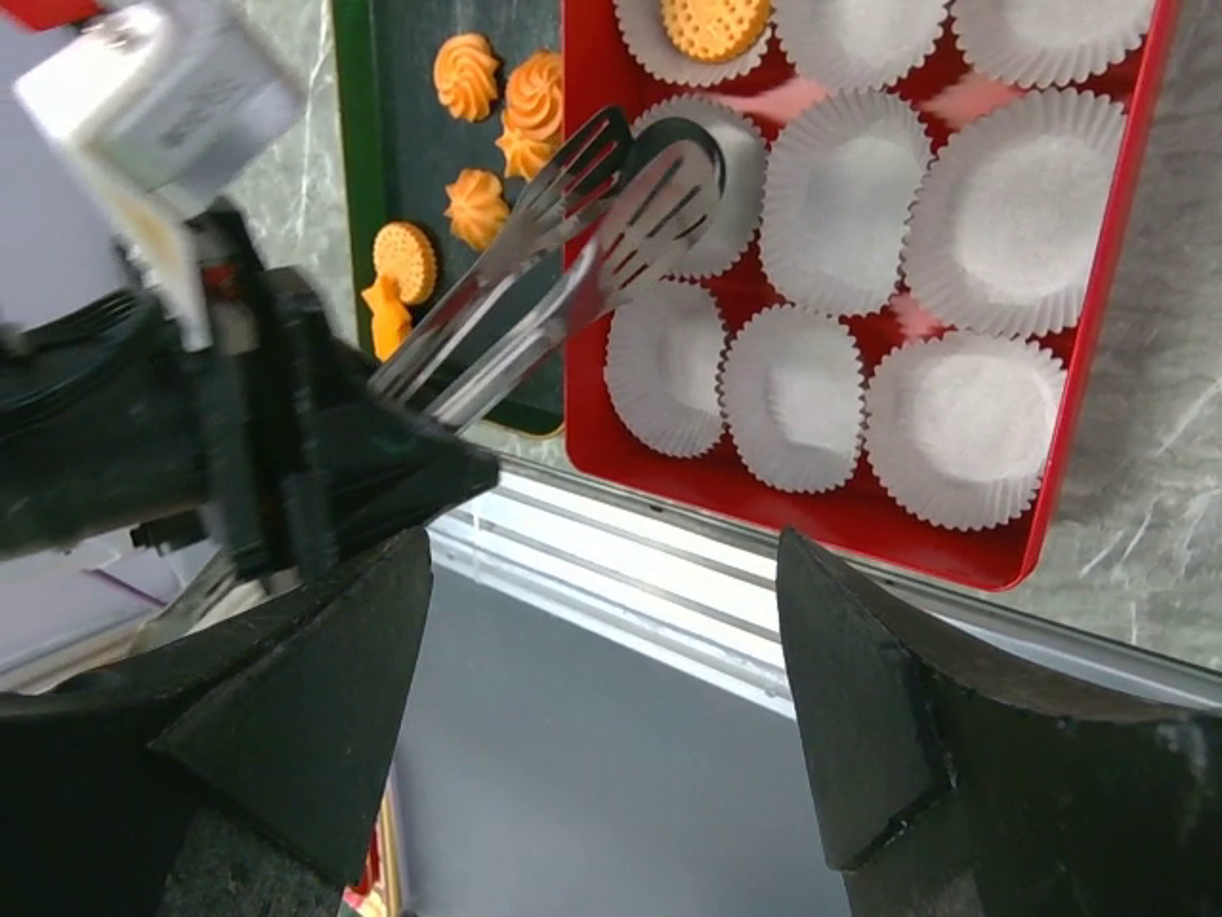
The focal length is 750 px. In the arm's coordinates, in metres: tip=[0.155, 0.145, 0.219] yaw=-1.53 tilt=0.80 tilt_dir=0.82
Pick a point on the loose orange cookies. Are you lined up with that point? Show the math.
Loose orange cookies: pixel (403, 255)
Spot straight below the gripper: (903, 370)
Error right in the picture ≈ -0.298 m
Error up in the picture ≈ 0.031 m
Picture right, in the arm's axes = (cos(yaw), sin(yaw)) = (cos(-1.53), sin(-1.53)) = (0.041, -0.999)
Picture up, in the arm's axes = (-sin(yaw), cos(yaw)) = (0.999, 0.041)
Move = error right × picture right + error up × picture up = -0.298 × (0.041, -0.999) + 0.031 × (0.999, 0.041) = (0.019, 0.299) m
Goal = tip + move = (0.155, 0.145) + (0.019, 0.299) = (0.174, 0.444) m
Length of the move = √(0.019² + 0.299²) = 0.300 m
Lined up (within 0.02 m)? 0.300 ≥ 0.02, so no
